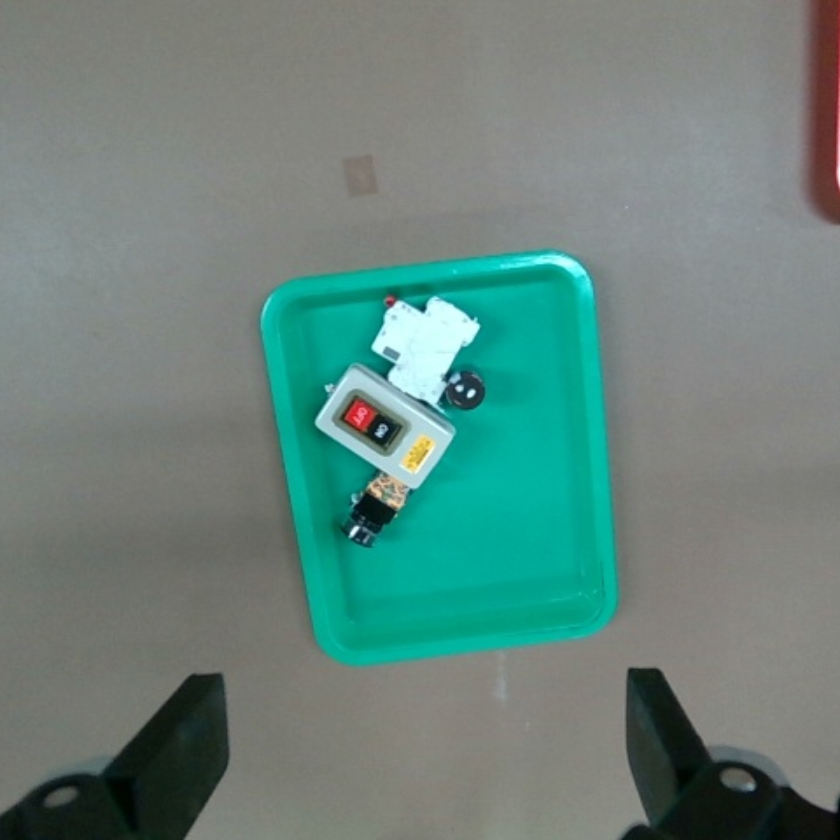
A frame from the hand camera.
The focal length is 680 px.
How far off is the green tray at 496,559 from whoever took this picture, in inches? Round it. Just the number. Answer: 24
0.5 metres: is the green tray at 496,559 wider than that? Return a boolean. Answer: False
